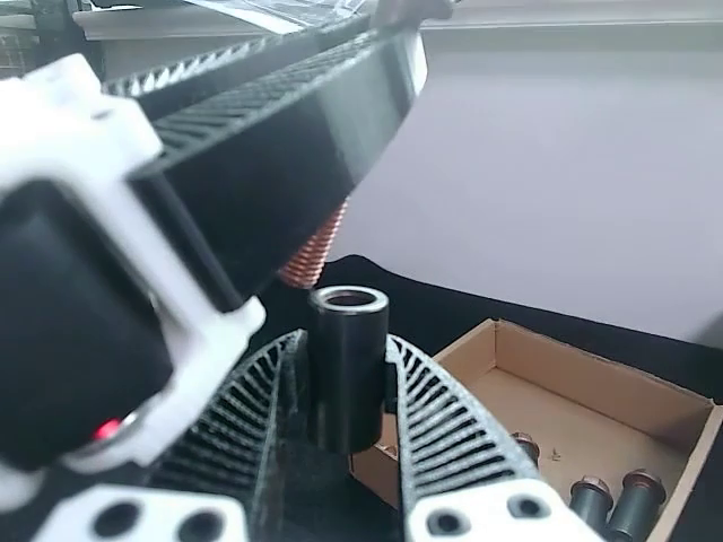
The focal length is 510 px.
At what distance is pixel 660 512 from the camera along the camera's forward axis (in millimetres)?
260

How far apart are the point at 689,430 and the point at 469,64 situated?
312mm

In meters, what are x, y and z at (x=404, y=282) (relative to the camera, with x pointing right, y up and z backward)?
(0.051, -0.021, -0.545)

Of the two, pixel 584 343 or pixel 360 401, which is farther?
pixel 584 343

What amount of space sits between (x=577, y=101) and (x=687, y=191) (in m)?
0.106

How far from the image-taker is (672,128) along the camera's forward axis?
1.239 ft

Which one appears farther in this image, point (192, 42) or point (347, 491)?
point (192, 42)

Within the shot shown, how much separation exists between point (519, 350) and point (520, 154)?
0.555ft

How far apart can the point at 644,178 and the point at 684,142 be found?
0.036m

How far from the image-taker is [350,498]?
0.295 meters

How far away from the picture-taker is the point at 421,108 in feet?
1.525

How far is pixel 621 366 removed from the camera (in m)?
0.330

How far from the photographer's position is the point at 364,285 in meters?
0.543

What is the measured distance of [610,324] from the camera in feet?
1.494

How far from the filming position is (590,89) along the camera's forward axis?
1.293 feet

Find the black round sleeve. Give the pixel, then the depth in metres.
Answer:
(349,373), 0.126 metres

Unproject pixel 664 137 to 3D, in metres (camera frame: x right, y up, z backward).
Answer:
(0.229, 0.094, -0.382)

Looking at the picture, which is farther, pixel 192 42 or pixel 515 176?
pixel 192 42
